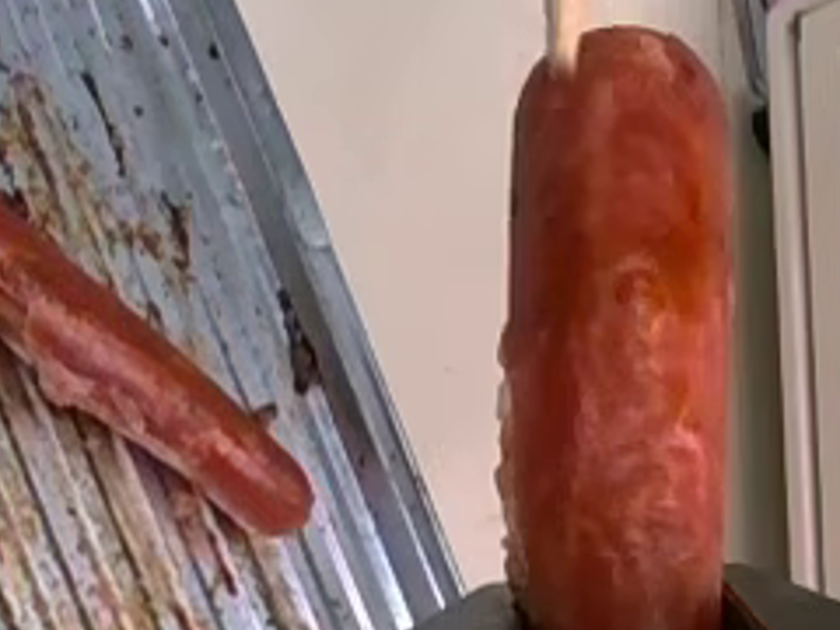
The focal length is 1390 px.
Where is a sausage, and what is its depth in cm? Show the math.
Position in the image: (92, 351)
Edge pixels: (38, 385), (117, 295)
Apparent span = √((117 − 38)² + (385 − 295)²) = 120 px
Actual span ≈ 1.9 cm
Distance = focal length × actual span / apparent span = 1390 × 1.9 / 120 = 22.0 cm
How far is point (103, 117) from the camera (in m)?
0.25
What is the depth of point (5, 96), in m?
0.24
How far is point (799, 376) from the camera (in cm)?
36.7
